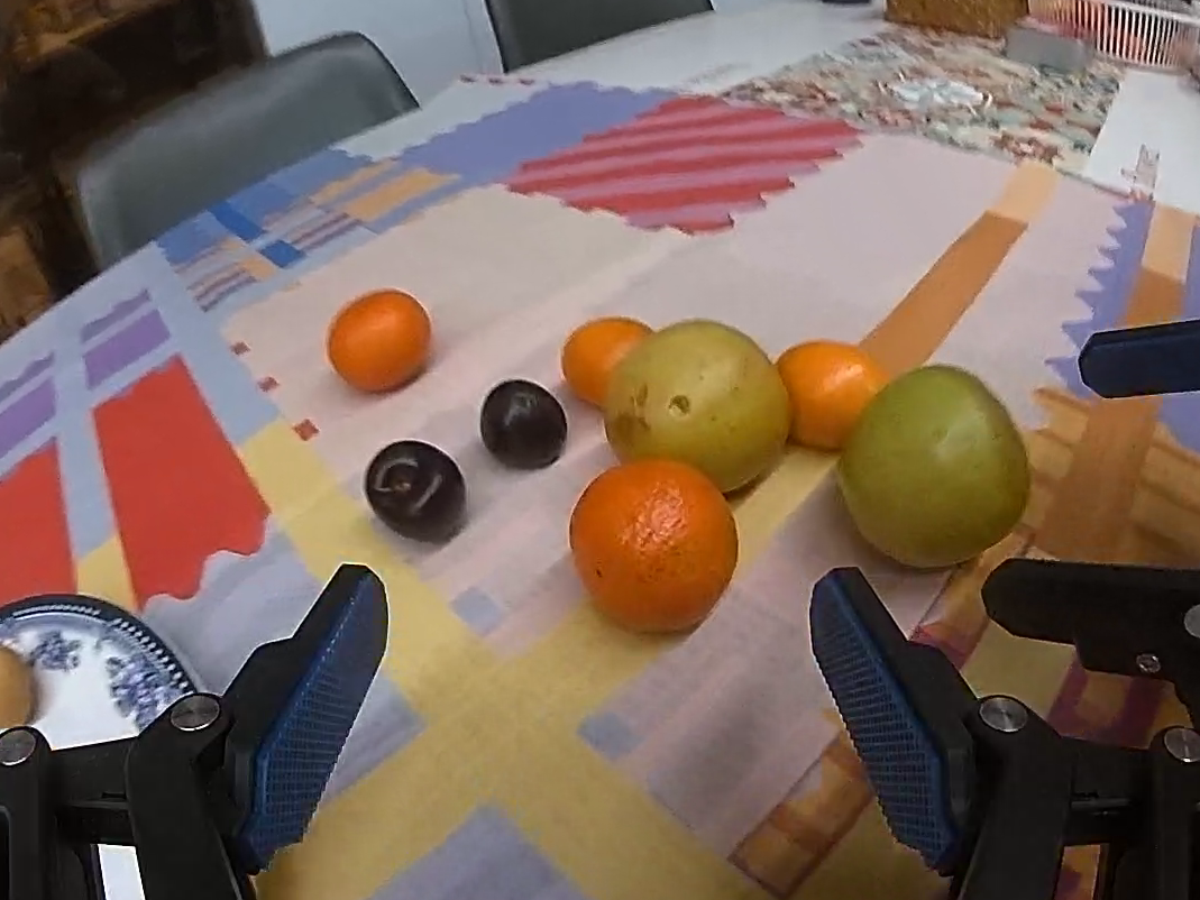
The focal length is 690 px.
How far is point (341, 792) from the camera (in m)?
0.136
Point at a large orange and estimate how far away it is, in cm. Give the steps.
Position in the image: (652, 532)
Opposite edges: (645, 461), (662, 630)
Span in the image = sqrt((662 - 645)^2 + (630 - 461)^2) = 170 px
Physical span ≈ 3.9 cm
Distance from the camera = focal length * physical span / span in the image = 690 * 3.9 / 170 = 15.8 cm
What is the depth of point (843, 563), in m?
0.167
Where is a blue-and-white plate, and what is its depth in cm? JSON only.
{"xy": [103, 669], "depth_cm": 15.6}
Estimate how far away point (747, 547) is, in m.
0.177
